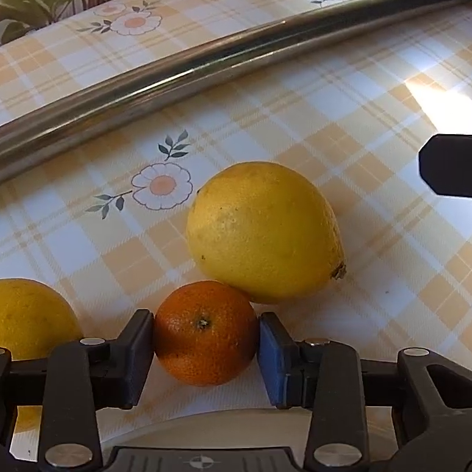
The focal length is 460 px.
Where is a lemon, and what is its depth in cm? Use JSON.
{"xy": [263, 233], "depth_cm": 15.8}
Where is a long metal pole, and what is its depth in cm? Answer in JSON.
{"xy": [60, 126], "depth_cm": 22.3}
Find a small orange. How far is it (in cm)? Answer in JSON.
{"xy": [205, 327], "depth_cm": 14.1}
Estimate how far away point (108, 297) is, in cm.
19.0
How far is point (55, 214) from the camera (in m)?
0.215
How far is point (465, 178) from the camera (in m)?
0.115
